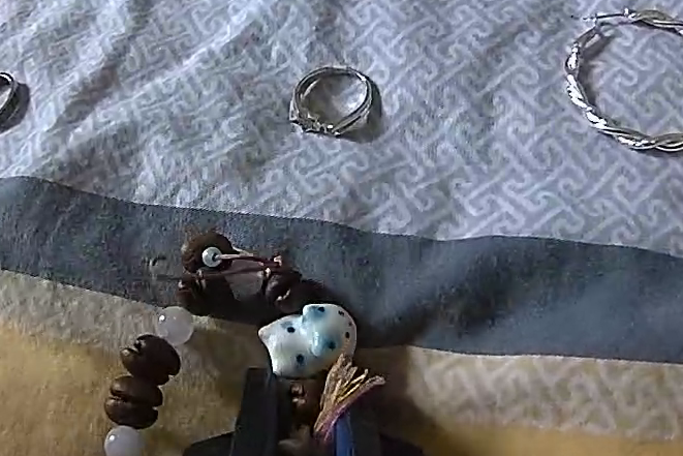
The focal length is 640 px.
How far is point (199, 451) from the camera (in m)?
0.09
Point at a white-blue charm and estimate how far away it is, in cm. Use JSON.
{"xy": [309, 336], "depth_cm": 11.3}
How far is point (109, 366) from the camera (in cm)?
12.2
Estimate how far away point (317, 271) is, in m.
0.12
